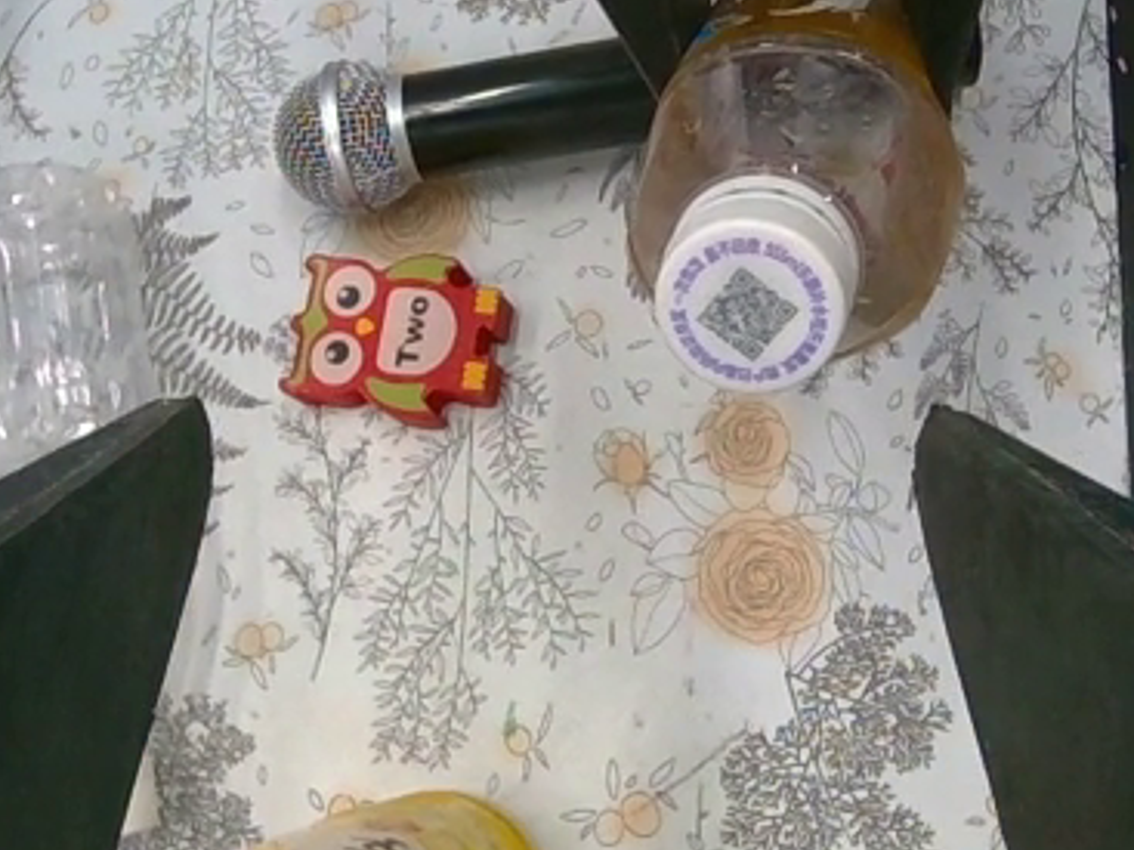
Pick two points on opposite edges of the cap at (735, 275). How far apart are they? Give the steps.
Actual size ~ 2.8 cm
Edges: (665, 252), (847, 313)
Size in the image = sqrt((847 - 665)**2 + (313 - 252)**2) = 192 px
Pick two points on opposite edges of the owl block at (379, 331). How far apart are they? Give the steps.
Actual size ~ 6.6 cm
Edges: (299, 315), (493, 354)
Size in the image = sqrt((493 - 299)**2 + (354 - 315)**2) = 198 px
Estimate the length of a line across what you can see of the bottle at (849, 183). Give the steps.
Actual size ~ 5.7 cm
Edges: (649, 136), (959, 210)
Size in the image = sqrt((959 - 649)**2 + (210 - 136)**2) = 319 px
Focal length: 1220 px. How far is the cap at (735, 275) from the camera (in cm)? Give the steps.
Depth = focal length * actual size / size in the image = 1220 * 2.8 / 192 = 17.8 cm
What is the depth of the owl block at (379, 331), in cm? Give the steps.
Depth = focal length * actual size / size in the image = 1220 * 6.6 / 198 = 40.7 cm
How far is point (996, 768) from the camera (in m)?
0.124
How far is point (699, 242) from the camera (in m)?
0.182
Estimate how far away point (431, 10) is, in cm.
45.2
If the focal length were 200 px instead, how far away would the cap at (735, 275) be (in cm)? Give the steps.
Depth = focal length * actual size / size in the image = 200 * 2.8 / 192 = 2.9 cm
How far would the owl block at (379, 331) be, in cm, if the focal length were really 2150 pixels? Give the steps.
Depth = focal length * actual size / size in the image = 2150 * 6.6 / 198 = 71.7 cm
